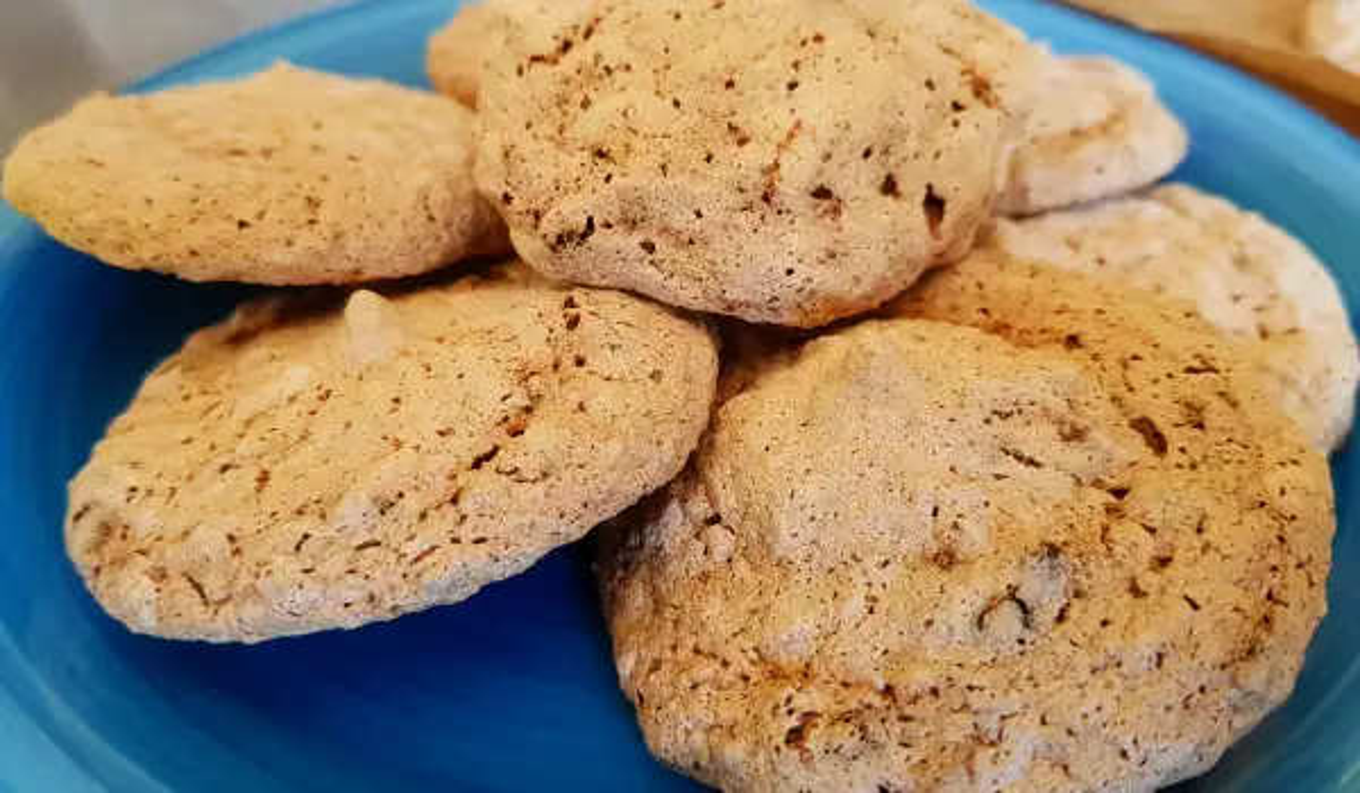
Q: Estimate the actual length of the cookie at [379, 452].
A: 0.068m.
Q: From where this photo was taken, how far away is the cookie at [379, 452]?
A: 0.187m.
